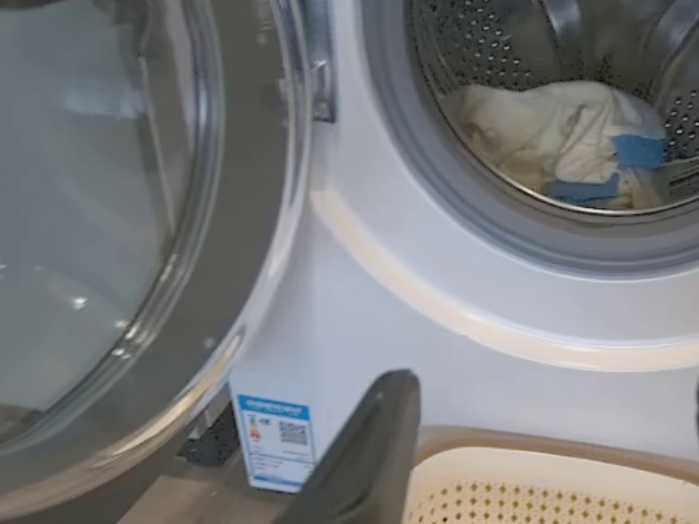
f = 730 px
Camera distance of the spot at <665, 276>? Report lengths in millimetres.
Somewhere near 499 mm.

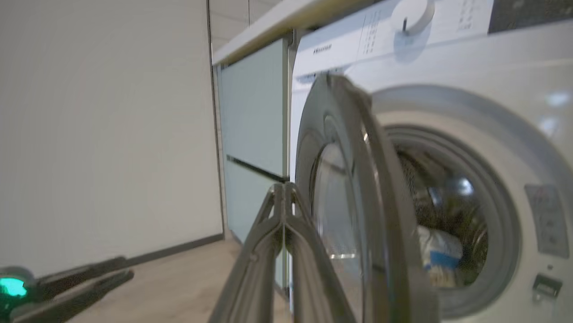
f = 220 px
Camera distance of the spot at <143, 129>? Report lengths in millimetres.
Somewhere near 1006 mm.

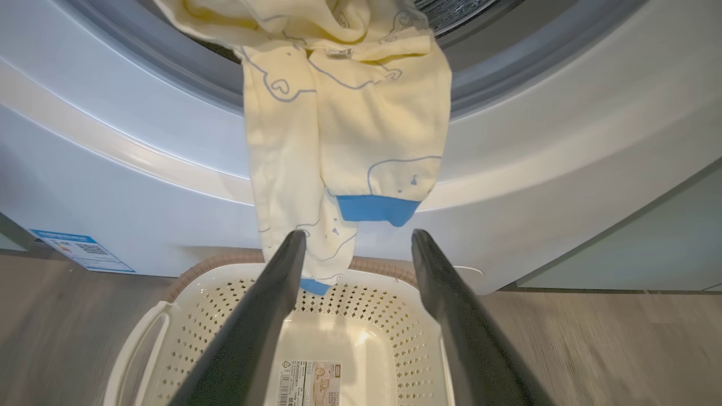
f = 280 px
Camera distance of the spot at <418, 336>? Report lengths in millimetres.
Somewhere near 330 mm.

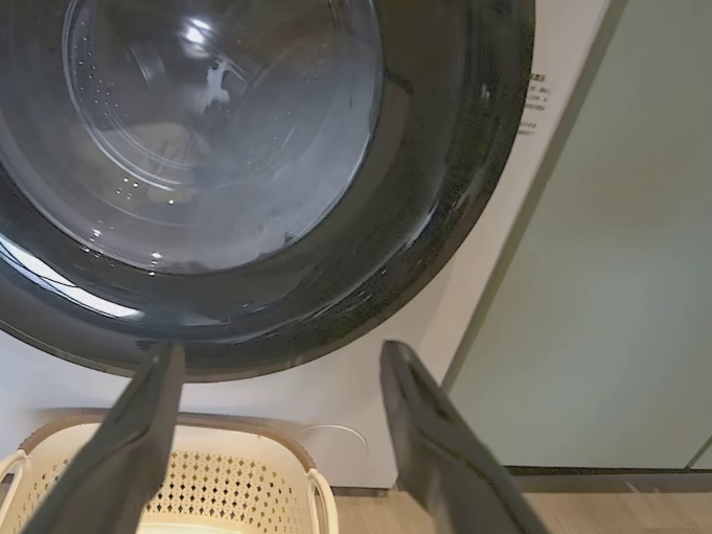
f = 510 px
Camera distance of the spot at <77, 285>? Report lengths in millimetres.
Somewhere near 406 mm.

